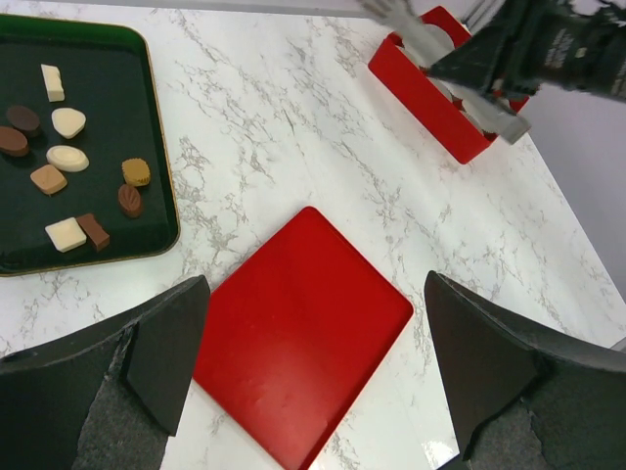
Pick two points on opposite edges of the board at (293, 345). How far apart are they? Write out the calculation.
Actual size ~ 24.7 cm
Opposite edges: (228, 413), (372, 265)
Size in the image = sqrt((372 - 228)**2 + (413 - 265)**2) = 206 px
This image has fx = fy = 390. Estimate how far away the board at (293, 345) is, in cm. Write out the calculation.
Distance from the camera = focal length * actual size / size in the image = 390 * 24.7 / 206 = 46.8 cm
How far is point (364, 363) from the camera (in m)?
0.459
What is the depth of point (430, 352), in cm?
50.3
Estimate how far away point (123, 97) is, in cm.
47.3
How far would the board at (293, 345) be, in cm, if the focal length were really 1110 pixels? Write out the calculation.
Distance from the camera = focal length * actual size / size in the image = 1110 * 24.7 / 206 = 133.1 cm
